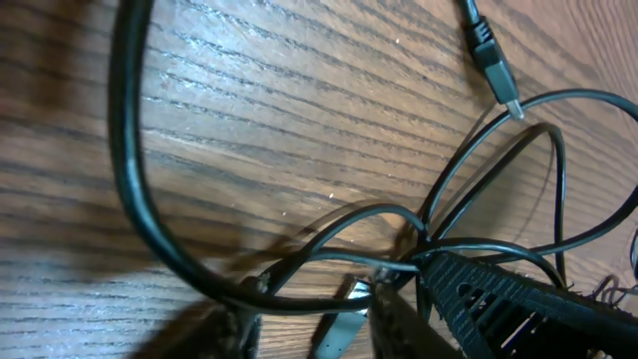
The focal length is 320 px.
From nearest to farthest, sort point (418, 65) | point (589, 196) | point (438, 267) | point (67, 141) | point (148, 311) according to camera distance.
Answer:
1. point (67, 141)
2. point (148, 311)
3. point (418, 65)
4. point (438, 267)
5. point (589, 196)

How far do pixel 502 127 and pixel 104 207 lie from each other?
177 mm

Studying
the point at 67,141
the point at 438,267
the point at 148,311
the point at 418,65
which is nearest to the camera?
the point at 67,141

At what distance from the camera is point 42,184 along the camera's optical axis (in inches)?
2.80

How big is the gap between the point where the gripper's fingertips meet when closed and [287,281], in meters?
0.030

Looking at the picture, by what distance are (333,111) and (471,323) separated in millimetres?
103

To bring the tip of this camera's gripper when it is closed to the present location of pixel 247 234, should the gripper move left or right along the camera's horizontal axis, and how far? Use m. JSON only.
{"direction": "left", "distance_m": 0.022}

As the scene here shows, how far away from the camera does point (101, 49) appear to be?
0.068 meters

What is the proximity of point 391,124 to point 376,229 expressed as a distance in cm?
4.6

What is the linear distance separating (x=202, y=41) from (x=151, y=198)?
0.138ft

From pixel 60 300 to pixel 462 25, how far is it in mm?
158

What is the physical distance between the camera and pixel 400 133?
127 mm

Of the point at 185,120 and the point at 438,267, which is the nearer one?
the point at 185,120

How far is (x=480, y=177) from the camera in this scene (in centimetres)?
17.4

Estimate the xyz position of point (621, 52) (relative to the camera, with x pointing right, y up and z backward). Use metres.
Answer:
(0.205, 0.087, -0.218)

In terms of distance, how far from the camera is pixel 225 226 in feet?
0.327

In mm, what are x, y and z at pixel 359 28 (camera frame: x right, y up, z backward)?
(12, 48, -101)

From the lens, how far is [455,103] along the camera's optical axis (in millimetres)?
140

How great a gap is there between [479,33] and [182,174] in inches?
4.74

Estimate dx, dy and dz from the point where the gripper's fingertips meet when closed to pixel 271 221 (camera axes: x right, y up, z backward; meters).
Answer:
(-0.015, 0.020, -0.013)

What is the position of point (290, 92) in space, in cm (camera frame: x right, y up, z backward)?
(-0.9, 2.6, -9.6)

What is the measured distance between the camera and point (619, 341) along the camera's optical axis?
110 millimetres

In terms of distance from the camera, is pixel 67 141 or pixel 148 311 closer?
pixel 67 141

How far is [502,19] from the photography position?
0.453 ft

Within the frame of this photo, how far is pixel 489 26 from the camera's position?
0.418 ft

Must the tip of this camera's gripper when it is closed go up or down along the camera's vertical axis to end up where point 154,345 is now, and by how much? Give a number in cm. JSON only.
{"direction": "down", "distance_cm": 1.8}

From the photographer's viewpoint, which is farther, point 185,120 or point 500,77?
point 500,77
